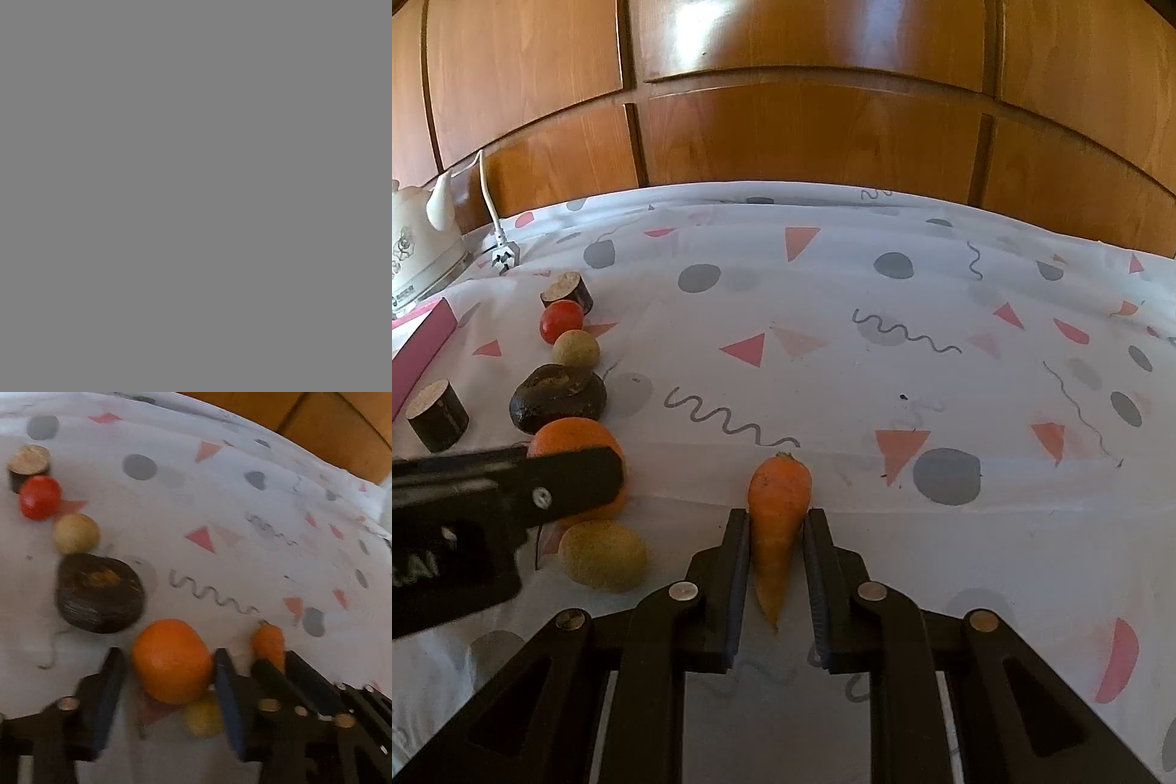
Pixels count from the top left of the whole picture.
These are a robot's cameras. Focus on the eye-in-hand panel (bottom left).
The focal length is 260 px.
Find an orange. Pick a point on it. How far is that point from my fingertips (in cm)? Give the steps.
Where the fingertips would meet: at (166, 652), depth ≈ 13.1 cm
Orange: at (171, 660), depth ≈ 10.6 cm
Forward = object depth - fingertip depth = 10.6 - 13.1 = -2.5 cm
Right of the fingertips ≈ 0.2 cm
Down from the fingertips ≈ -0.3 cm
Distance = √(forward² + right² + down²) = √((-2.5)² + 0.2² + (-0.3)²) = 2.5 cm
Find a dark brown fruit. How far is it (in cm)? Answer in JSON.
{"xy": [99, 592], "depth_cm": 11.7}
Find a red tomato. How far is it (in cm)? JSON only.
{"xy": [40, 497], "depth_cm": 14.0}
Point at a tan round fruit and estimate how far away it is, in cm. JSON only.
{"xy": [76, 533], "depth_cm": 13.7}
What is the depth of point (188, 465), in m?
0.24
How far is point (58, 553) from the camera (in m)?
0.14
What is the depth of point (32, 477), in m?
0.14
